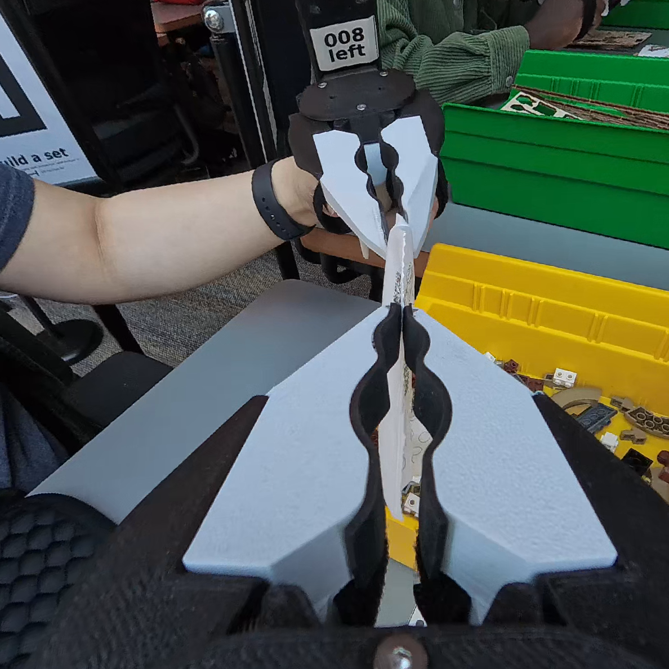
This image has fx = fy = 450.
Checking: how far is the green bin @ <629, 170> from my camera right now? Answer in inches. 13.3
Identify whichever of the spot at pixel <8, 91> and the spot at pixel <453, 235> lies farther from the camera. spot at pixel <8, 91>
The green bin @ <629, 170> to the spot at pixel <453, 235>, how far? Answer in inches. 6.3
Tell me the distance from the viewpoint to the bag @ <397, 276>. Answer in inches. 6.3
